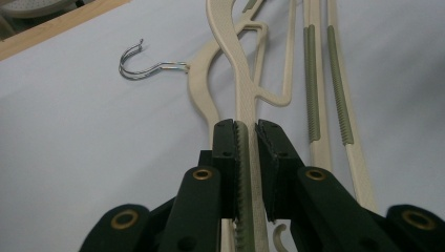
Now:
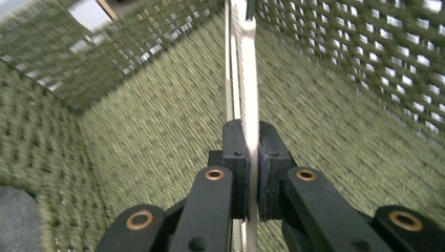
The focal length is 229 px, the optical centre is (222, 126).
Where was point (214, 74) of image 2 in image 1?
out of view
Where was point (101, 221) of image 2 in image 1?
out of view
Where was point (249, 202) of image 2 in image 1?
on the gripper
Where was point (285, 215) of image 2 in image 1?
on the gripper
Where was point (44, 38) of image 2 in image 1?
out of view
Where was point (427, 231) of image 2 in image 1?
on the gripper
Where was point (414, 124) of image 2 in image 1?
out of view
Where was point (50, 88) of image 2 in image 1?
out of view
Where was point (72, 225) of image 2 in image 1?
out of view
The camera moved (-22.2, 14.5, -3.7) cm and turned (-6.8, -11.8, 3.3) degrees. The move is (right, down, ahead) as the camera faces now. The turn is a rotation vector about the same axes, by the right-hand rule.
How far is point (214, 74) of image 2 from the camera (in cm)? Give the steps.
Same point in image 1: out of view, so can't triangulate
Depth ~ 26.0 cm
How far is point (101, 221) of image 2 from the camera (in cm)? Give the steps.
Same point in image 1: out of view, so can't triangulate
Depth ~ 20.1 cm
